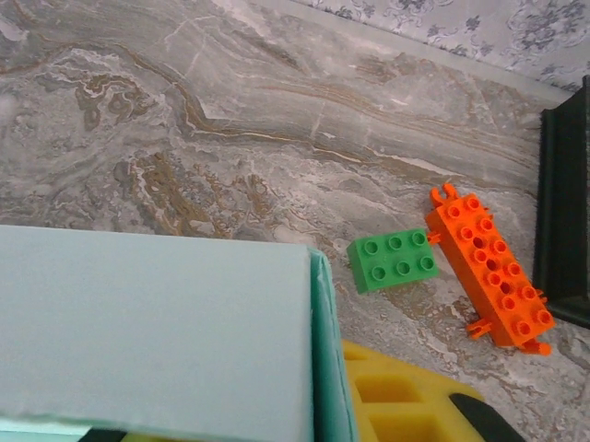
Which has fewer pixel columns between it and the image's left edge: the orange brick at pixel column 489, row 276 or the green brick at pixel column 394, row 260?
The green brick.

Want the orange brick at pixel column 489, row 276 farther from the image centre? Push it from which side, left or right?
Left.

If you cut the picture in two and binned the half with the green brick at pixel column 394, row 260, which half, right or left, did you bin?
Right.

